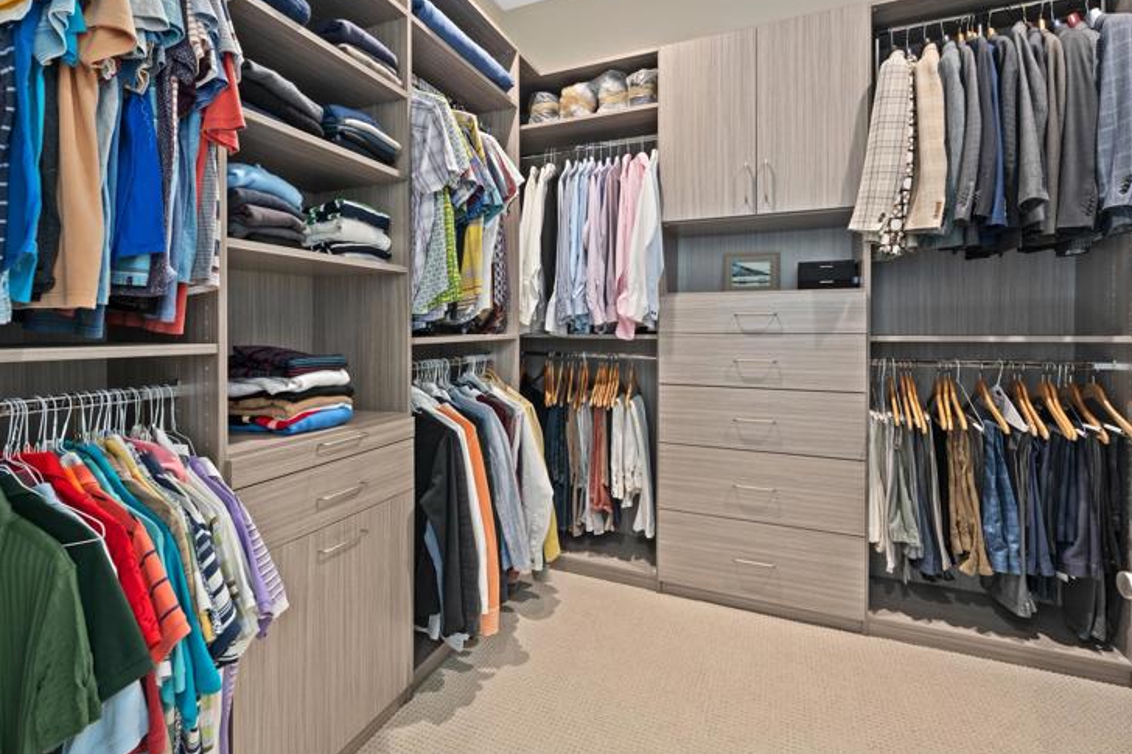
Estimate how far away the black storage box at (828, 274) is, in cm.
223.8
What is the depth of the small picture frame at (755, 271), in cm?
233.7
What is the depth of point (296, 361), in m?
1.44
